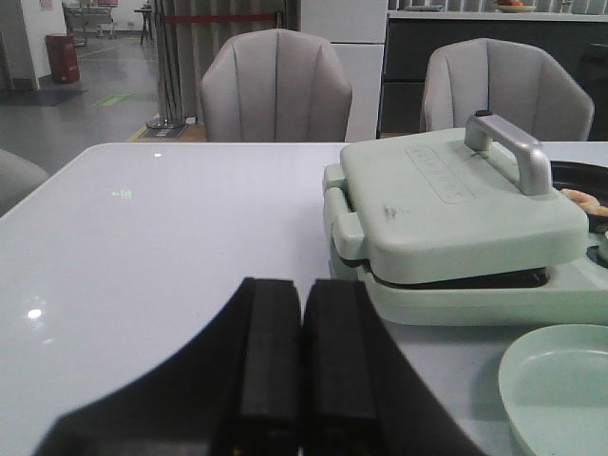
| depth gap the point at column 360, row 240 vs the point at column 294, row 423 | 306 mm. |
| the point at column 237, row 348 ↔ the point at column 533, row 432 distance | 297 mm. |
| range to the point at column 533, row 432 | 303 mm. |
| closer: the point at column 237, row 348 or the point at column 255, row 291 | The point at column 237, row 348. |
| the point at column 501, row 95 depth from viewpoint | 1374 mm. |
